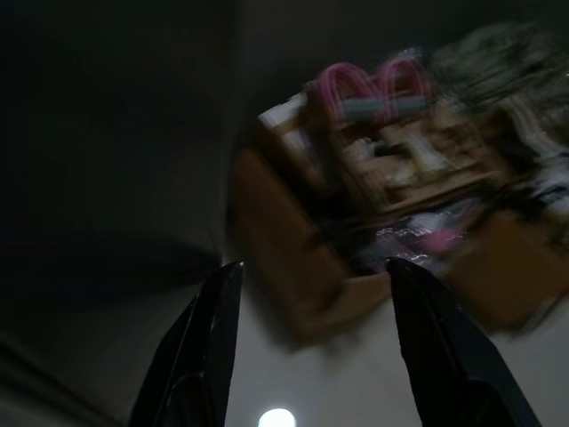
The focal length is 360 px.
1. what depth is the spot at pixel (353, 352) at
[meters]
0.834
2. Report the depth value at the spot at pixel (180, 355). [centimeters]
7.0
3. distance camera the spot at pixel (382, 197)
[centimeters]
53.2
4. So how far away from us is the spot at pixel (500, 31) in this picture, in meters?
0.941
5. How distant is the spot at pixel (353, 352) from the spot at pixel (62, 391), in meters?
0.835
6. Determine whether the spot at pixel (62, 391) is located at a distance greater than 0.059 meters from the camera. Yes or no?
yes
